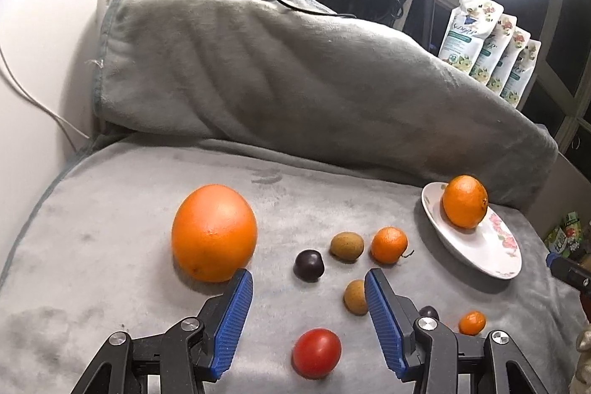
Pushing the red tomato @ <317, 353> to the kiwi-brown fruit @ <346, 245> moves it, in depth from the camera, farther
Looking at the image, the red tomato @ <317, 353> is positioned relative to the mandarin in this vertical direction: down.
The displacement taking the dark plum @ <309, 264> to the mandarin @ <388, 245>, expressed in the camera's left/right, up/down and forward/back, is 2.9 inches right, 0.4 inches up and 1.0 inches forward.
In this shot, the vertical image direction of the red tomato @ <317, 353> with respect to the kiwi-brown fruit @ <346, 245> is down.
